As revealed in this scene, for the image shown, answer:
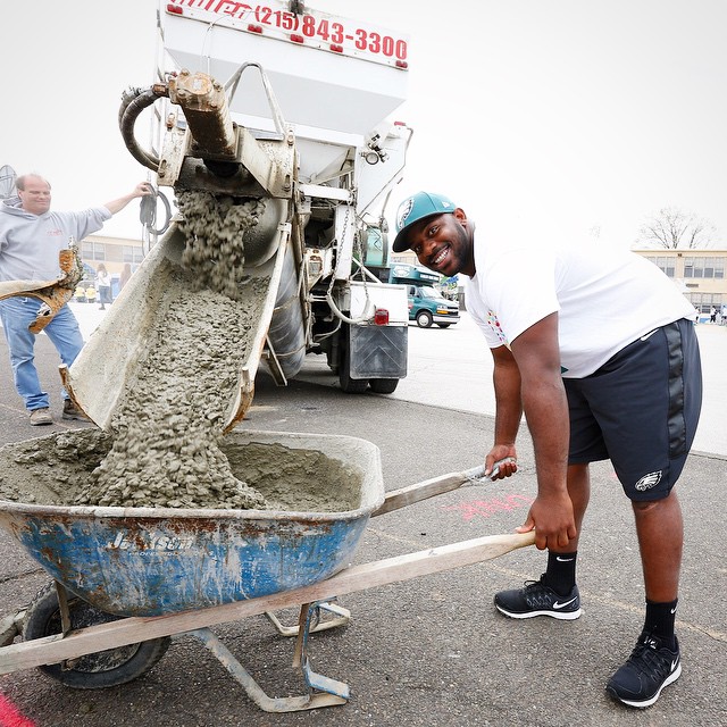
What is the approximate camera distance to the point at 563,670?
2088 millimetres

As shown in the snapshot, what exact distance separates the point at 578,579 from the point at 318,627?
4.24 ft

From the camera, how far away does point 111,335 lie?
239 cm

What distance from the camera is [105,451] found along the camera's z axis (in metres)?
2.26

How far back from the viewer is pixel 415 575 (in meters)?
1.70

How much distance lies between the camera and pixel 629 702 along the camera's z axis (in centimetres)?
190

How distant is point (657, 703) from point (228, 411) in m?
1.77

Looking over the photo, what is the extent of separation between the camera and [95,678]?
1.84 meters

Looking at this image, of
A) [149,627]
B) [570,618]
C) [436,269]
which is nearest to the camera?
[149,627]

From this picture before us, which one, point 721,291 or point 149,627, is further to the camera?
point 721,291

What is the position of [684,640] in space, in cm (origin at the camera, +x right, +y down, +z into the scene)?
(125, 108, 229)

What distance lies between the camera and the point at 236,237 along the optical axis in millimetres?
2732

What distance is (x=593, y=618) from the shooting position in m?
2.43

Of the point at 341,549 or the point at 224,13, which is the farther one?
the point at 224,13

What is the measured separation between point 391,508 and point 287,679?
0.67 metres

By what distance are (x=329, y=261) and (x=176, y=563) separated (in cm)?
431

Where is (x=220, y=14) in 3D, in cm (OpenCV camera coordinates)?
(-114, -280, 472)

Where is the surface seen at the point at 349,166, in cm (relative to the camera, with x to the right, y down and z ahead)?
(-13, -185, 553)

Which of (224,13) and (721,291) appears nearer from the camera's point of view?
(224,13)

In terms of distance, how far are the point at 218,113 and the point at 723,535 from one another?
3356mm

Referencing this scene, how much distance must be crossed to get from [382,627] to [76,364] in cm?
152

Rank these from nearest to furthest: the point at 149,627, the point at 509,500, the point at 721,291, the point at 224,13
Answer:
1. the point at 149,627
2. the point at 509,500
3. the point at 224,13
4. the point at 721,291

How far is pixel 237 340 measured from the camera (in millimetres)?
2609
